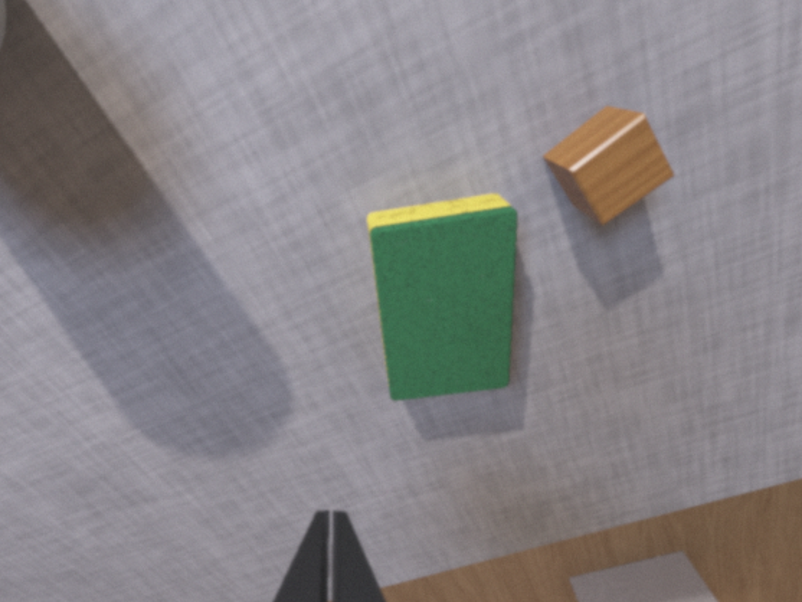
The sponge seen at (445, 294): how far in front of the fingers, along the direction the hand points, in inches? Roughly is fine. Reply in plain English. Along where the gripper points, the separation between its tips and the sponge seen at (445, 294) is 4 in.
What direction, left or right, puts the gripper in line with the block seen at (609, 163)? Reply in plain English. To center on the block seen at (609, 163), the arm must translate right.
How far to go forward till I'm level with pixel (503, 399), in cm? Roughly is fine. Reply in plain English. Looking down the gripper's axis, the fingertips are behind pixel (503, 399) by 12 cm.
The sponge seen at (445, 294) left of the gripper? No.
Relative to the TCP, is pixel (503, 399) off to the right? Yes.
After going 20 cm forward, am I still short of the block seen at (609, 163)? No.
